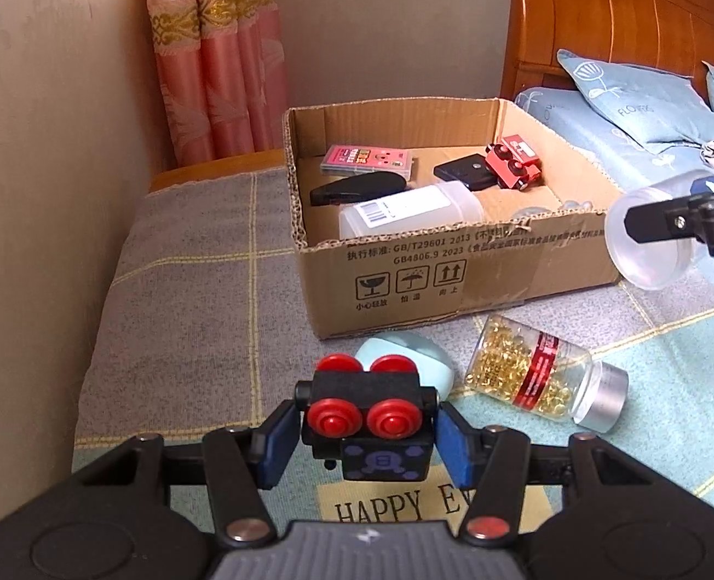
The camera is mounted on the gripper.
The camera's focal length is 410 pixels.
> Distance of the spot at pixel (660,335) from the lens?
10.1 inches
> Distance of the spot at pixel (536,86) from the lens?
41.8 inches
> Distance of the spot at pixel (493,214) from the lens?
13.1 inches
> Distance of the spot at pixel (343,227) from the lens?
9.5 inches
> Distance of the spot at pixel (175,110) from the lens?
19.8 inches
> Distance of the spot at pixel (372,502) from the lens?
7.5 inches
